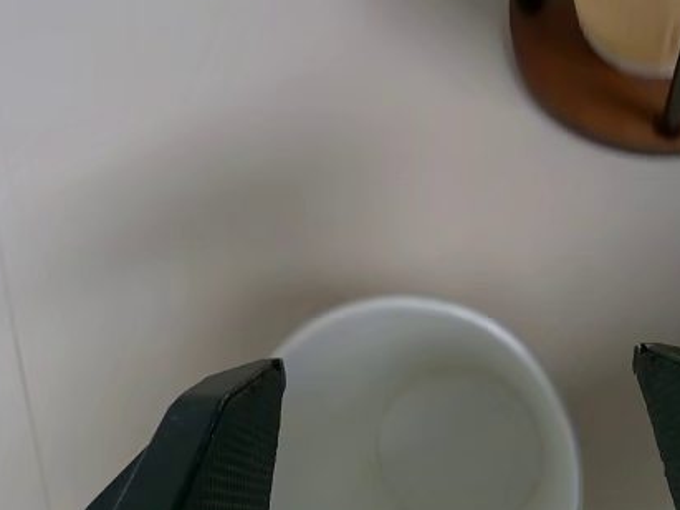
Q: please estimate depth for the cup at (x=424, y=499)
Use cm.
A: About 18.6 centimeters.
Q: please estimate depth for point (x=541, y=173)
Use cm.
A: About 20.1 centimeters.
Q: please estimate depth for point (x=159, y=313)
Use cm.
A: About 23.6 centimeters.
